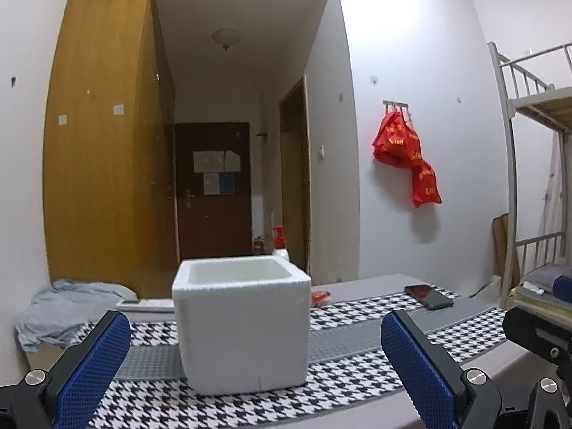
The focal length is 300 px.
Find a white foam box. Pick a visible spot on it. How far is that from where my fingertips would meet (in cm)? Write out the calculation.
Where the fingertips would meet: at (253, 302), depth ≈ 13.1 cm
White foam box: at (242, 311), depth ≈ 36.1 cm
Ahead = object depth - fingertip depth = 36.1 - 13.1 = 23.0 cm
Right of the fingertips ≈ -1.4 cm
Down from the fingertips ≈ 7.2 cm
Straight-line distance = sqrt(ahead^2 + right^2 + down^2) = sqrt(23.0^2 + (-1.4)^2 + 7.2^2) = 24.1 cm
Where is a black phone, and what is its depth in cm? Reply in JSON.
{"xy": [423, 293], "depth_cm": 69.1}
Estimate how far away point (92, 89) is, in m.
1.458
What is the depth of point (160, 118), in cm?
258.2
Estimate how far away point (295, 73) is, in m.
2.616
